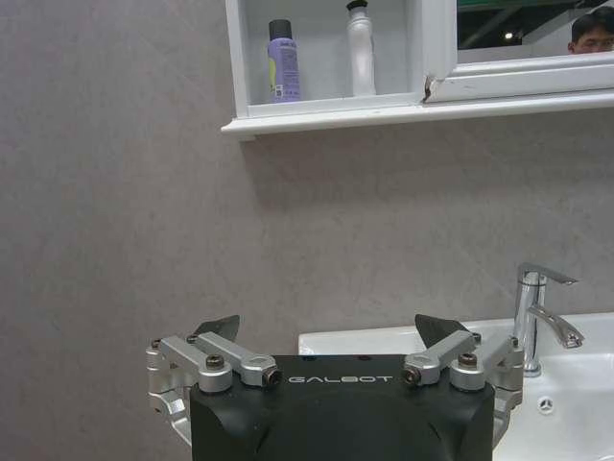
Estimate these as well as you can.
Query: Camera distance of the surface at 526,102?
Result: 534 mm
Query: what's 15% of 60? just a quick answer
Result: 9
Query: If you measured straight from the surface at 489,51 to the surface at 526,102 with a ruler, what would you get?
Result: 110 mm
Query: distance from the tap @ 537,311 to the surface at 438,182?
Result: 264 mm
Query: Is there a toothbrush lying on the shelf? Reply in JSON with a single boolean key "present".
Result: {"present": false}
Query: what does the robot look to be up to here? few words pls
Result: Possibly tidying or fetching bathroom items
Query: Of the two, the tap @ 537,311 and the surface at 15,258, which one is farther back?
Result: the surface at 15,258
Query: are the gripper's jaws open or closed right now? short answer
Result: Open
